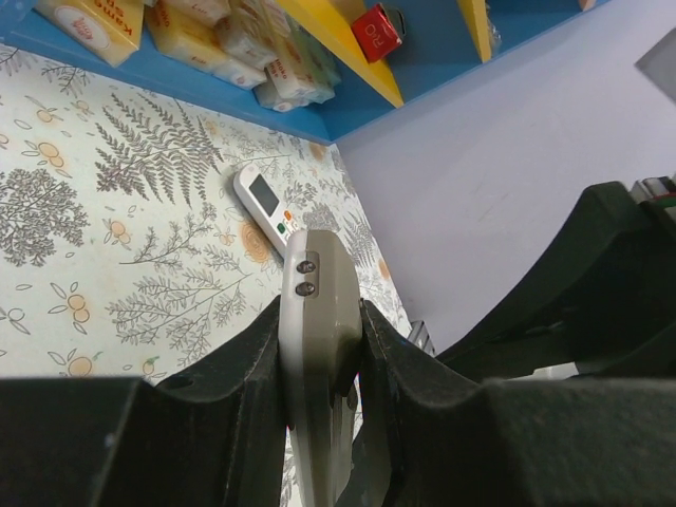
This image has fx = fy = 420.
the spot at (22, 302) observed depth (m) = 0.206
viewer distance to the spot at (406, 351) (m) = 0.095
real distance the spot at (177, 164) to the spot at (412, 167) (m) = 0.497
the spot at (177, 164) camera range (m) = 0.348
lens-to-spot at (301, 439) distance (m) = 0.119
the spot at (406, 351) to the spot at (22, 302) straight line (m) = 0.205
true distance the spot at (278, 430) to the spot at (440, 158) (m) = 0.696
